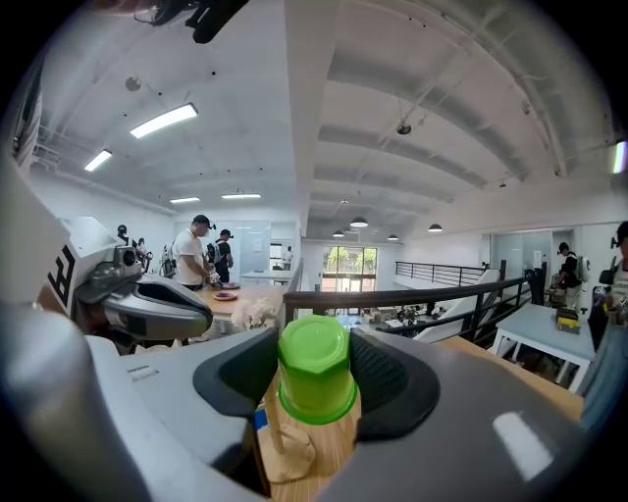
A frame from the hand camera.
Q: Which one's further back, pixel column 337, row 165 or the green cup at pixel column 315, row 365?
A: pixel column 337, row 165
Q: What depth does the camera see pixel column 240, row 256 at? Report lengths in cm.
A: 515.1
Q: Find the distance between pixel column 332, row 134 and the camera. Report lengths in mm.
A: 2666
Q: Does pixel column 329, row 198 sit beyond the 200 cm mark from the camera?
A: Yes.
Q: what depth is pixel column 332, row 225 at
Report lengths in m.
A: 6.936
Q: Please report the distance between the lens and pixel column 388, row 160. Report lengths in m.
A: 3.287
